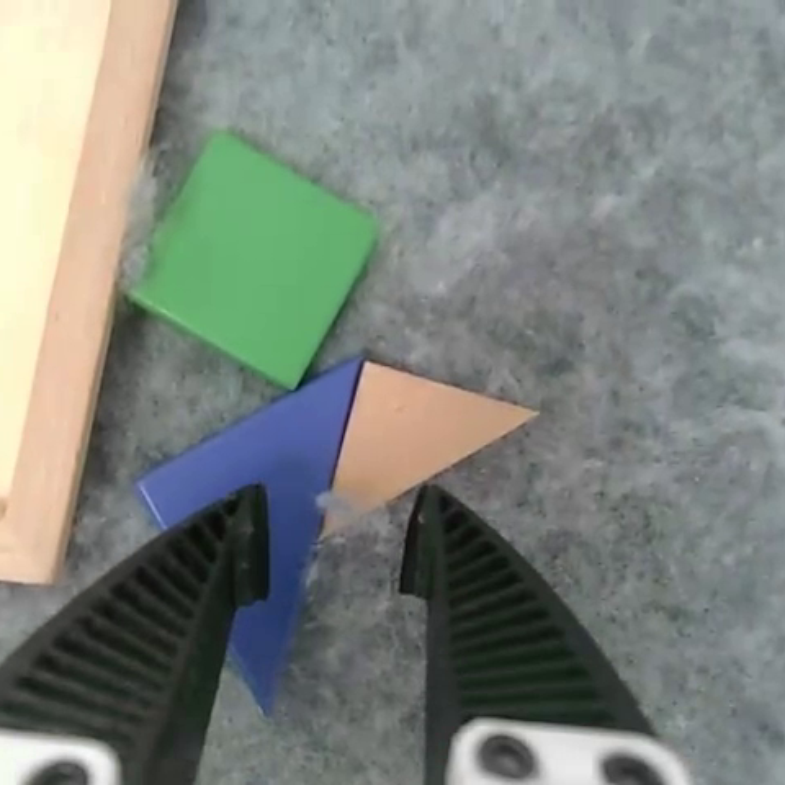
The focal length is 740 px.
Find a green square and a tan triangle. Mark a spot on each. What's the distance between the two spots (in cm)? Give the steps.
Green square: pixel (259, 252), depth ≈ 13.7 cm
Tan triangle: pixel (414, 426), depth ≈ 13.9 cm
Difference across the image ≈ 4.4 cm
Depth difference = 13.9 - 13.7 = 0.2 cm
Distance = √(difference across the image² + depth difference²) = √(4.4² + 0.2²) = 4.4 cm
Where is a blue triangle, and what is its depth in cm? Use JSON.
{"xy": [283, 448], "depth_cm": 13.6}
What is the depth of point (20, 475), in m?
0.130
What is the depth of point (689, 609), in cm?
15.4
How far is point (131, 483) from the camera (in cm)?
13.9
